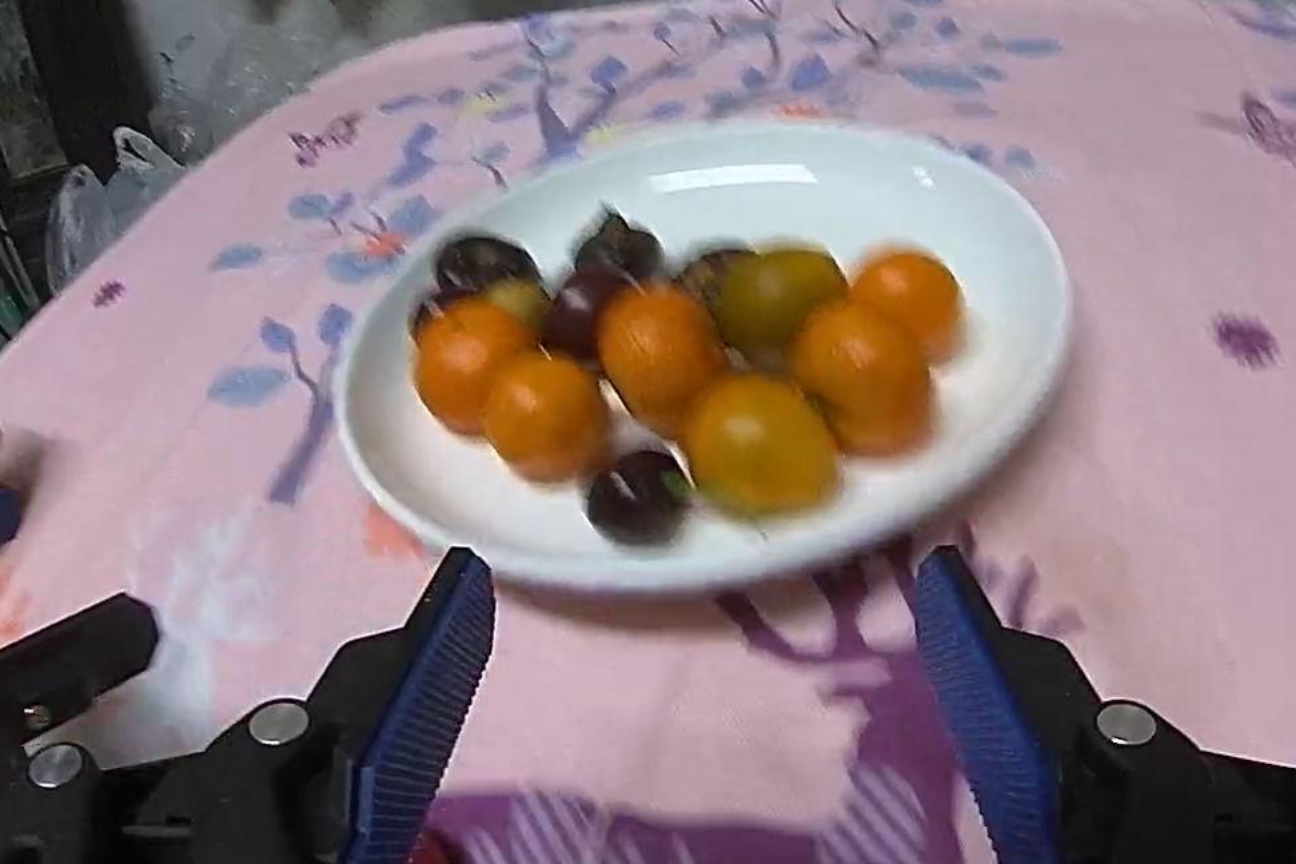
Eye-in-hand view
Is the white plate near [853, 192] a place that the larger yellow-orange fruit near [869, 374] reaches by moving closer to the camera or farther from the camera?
farther
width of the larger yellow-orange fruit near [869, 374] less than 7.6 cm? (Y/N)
Y
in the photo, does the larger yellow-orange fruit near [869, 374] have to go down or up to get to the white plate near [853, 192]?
up
